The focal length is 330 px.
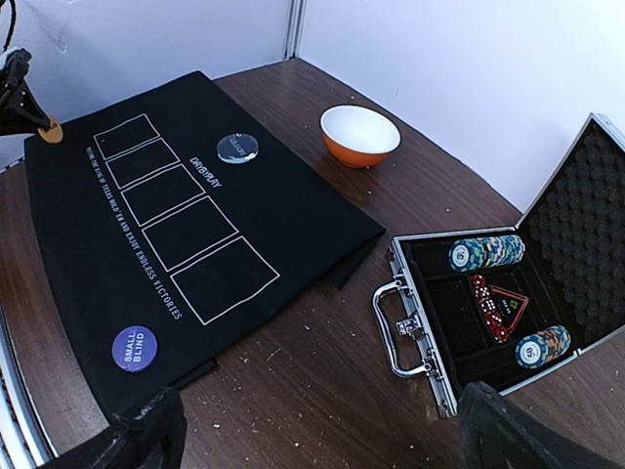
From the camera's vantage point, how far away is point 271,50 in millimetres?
713

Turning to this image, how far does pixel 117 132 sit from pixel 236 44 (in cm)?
34.4

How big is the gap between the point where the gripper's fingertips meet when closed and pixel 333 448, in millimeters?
212

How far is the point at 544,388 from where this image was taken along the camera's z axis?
0.308 metres

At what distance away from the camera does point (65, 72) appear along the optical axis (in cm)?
39.7

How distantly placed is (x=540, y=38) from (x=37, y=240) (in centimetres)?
74.1

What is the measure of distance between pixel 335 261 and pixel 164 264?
0.186 m

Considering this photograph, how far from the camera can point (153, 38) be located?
490 millimetres

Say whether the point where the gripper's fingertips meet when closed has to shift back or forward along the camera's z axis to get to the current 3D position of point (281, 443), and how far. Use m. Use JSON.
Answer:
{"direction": "forward", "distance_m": 0.157}

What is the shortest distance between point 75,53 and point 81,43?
1.9 centimetres

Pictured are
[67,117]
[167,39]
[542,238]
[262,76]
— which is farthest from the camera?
[262,76]

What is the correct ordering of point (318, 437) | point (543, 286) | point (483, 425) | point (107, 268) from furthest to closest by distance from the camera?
point (543, 286), point (107, 268), point (318, 437), point (483, 425)

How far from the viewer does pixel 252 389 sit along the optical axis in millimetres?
276

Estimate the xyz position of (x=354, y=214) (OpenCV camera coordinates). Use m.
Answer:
(0.046, -0.022, 0.403)

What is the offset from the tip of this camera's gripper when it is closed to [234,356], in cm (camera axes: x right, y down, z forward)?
(-7.9, 6.2, 20.0)

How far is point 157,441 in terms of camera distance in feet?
0.255

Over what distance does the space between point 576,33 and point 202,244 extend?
57.4 centimetres

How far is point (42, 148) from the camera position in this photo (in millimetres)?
399

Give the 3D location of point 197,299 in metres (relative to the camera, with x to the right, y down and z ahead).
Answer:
(-0.119, 0.067, 0.312)

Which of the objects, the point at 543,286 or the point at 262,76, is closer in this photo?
the point at 543,286

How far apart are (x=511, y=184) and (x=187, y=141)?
53.2 centimetres

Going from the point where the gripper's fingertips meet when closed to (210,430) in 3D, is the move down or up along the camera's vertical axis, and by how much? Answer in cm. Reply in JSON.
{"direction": "down", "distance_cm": 11.8}

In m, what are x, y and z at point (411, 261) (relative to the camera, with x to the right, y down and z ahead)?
(0.102, 0.031, 0.349)

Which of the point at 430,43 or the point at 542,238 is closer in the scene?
the point at 542,238

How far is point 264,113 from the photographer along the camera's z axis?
0.539 metres

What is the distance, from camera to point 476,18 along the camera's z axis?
0.409m

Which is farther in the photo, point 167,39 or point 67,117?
point 167,39
